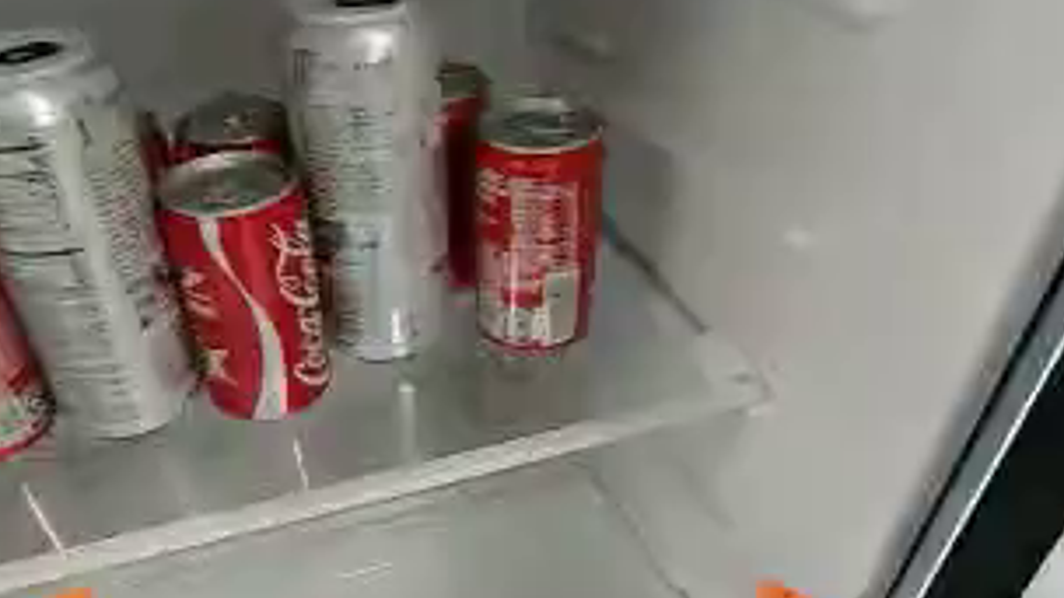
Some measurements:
In the real world, how wide is the small red can at [232, 208]? -> 5.5cm
